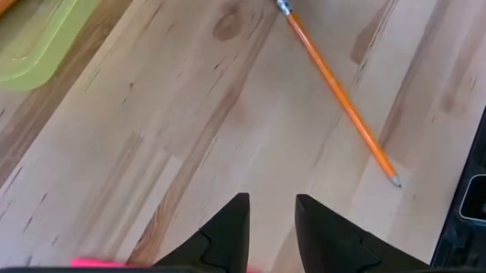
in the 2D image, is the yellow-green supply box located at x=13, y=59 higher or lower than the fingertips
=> higher
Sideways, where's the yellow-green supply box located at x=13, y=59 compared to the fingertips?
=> left: 0.161 meters
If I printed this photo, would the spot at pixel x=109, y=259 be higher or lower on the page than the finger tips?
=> lower
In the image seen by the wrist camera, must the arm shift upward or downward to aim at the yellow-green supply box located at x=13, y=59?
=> up
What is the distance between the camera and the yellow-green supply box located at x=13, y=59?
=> approximately 0.186 meters
